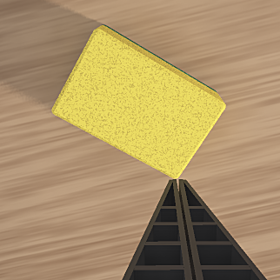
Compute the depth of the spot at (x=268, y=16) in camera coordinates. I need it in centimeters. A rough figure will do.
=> around 25 centimeters
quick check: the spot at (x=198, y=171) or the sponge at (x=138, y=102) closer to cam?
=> the sponge at (x=138, y=102)
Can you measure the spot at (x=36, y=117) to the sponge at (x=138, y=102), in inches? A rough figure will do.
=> around 3 inches
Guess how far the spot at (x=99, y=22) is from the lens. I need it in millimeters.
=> around 257 millimeters
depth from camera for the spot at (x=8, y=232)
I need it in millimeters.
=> around 316 millimeters
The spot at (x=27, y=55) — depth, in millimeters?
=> around 266 millimeters
